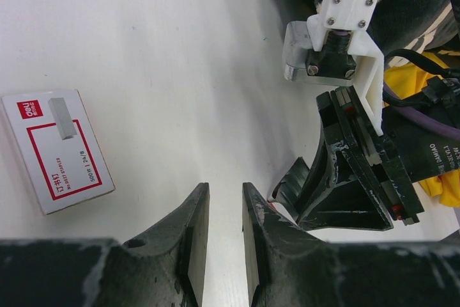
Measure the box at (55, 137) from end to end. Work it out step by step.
Physical size ≈ 6.7 cm
Edges: (39, 93), (79, 201)
Size in pixels = √((79 − 39)² + (201 − 93)²) = 115 px
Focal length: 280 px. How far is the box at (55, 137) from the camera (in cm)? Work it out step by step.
Depth = focal length × physical size ÷ size in pixels = 280 × 6.7 ÷ 115 = 16.3 cm
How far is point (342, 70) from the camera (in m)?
0.14
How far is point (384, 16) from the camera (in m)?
0.26
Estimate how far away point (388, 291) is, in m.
0.03
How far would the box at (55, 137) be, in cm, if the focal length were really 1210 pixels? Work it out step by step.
Depth = focal length × physical size ÷ size in pixels = 1210 × 6.7 ÷ 115 = 70.5 cm
